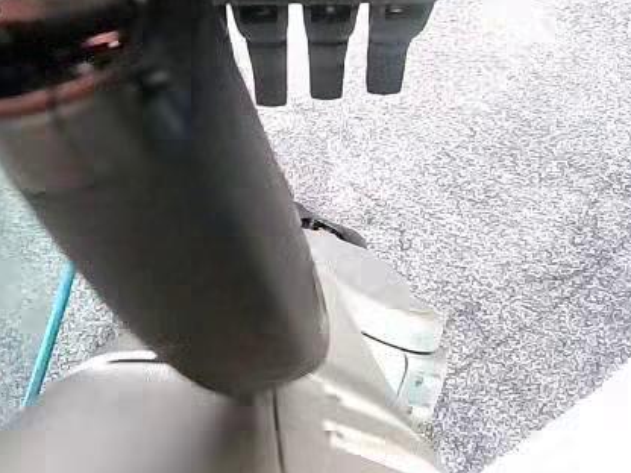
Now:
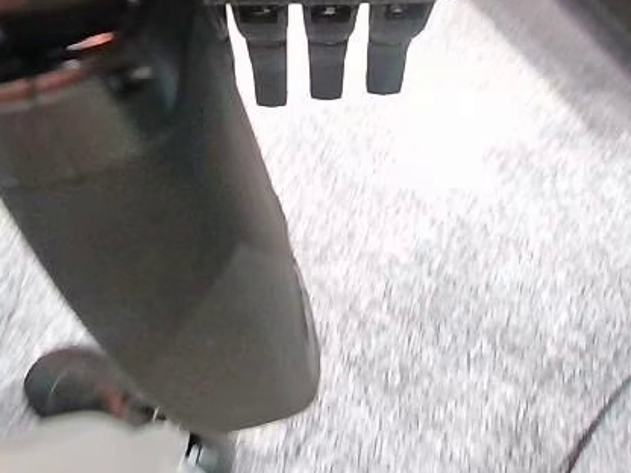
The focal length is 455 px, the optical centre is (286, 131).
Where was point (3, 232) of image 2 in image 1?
hidden
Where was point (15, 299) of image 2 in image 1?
hidden
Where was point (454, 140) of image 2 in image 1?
[530, 0]
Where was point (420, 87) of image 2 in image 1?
out of view
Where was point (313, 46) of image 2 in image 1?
on the gripper
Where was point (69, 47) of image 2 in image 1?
on the gripper
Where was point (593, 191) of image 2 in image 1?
out of view
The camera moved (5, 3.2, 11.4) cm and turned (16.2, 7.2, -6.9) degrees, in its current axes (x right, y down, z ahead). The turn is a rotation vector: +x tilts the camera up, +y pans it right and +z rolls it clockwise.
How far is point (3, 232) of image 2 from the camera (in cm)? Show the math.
Match in image 1: hidden, so can't triangulate
Depth by eye ~ 48.4 cm
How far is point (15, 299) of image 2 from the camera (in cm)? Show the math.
Match in image 1: hidden, so can't triangulate
Depth by eye ~ 46.1 cm
